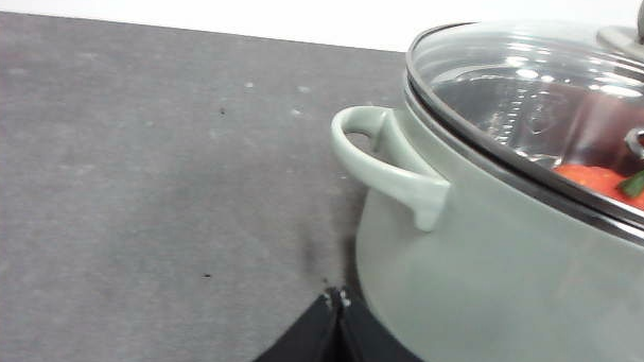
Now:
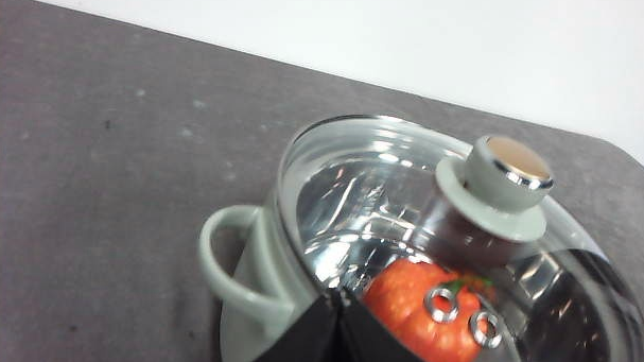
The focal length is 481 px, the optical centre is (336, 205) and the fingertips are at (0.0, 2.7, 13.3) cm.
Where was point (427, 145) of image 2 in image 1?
[566, 56]
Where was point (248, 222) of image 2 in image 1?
[380, 121]
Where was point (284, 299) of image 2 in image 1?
[437, 177]
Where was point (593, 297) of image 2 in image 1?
out of view
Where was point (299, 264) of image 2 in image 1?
[451, 133]
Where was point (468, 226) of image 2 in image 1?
out of view
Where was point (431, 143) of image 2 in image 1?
[571, 52]
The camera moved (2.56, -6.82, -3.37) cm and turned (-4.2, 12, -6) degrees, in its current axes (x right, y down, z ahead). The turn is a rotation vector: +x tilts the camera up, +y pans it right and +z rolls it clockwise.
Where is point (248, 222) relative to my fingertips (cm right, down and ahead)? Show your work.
In image 1: (380, 121)
Lens distortion: small
With the camera's turn undone = (380, 121) rotated by (4.2, -12, 6) degrees = (290, 84)
Disparity in y = 84 - 222 = -138 px
Pixels from centre = 84 - 205 = -121 px
Depth = (focal length * move down - pixels from centre * move ahead) / disparity = (481 * (-6.82) - (-121) * (-3.37)) / (-138) = (-3280.42 - 407.77) / (-138) = -3688.19 / (-138) = 26.7 cm
Right of the camera = (x - centre x) * depth / focal length = (248 - 336) * 26.7 / 481 = -4.9 cm
Down from the camera = (y - centre y) * depth / focal length = (222 - 205) * 26.7 / 481 = 0.9 cm
Offset = (right, down, depth) - fingertips = (-4.9, 0.9, 26.7) - (0.0, 2.7, 13.3) = (-4.9, -1.8, 13.4) cm
Between the fingers? no
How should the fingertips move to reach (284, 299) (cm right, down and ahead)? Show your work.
In image 1: (437, 177)
Lens distortion: small
With the camera's turn undone = (437, 177) rotated by (4.2, -12, 6) degrees = (339, 148)
Disparity in y = 148 - 299 = -151 px
Pixels from centre = 148 - 205 = -57 px
Depth = (focal length * move down - pixels from centre * move ahead) / disparity = (481 * (-6.82) - (-57) * (-3.37)) / (-151) = (-3280.42 - 192.09) / (-151) = -3472.51 / (-151) = 23.0 cm
Right of the camera = (x - centre x) * depth / focal length = (284 - 336) * 23.0 / 481 = -2.5 cm
Down from the camera = (y - centre y) * depth / focal length = (299 - 205) * 23.0 / 481 = 4.5 cm
Offset = (right, down, depth) - fingertips = (-2.5, 4.5, 23.0) - (0.0, 2.7, 13.3) = (-2.5, 1.8, 9.7) cm
Between the fingers? no
